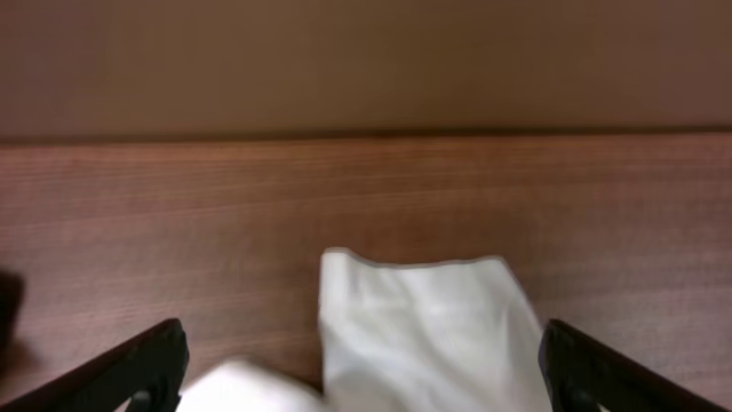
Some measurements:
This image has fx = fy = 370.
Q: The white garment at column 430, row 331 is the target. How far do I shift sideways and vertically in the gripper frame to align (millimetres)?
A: 32 millimetres right; 64 millimetres down.
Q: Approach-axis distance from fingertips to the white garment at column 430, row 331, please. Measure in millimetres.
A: 67 millimetres.
